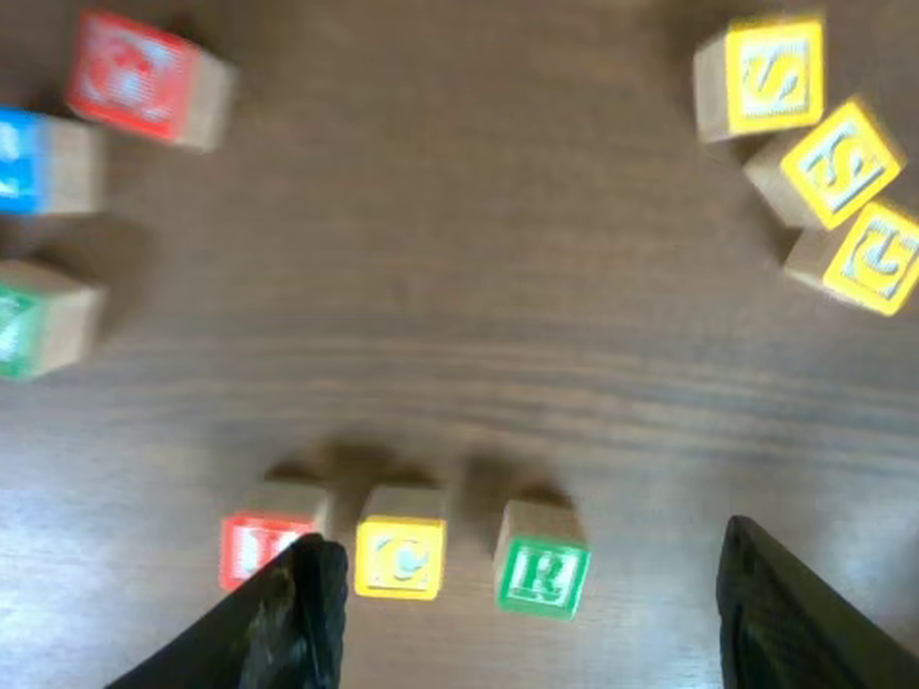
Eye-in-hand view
In standard image pixel coordinates, would the check x(the yellow-faced cube seen at (864, 261)) > x(the wooden block seen at (18, 309)) pass? -> Yes.
With a barrier placed midway between the yellow-faced cube seen at (864, 261) and the wooden block seen at (18, 309), which side of it in the image, left or right, would the arm reach to grab the wooden block seen at (18, 309)? -> Left.
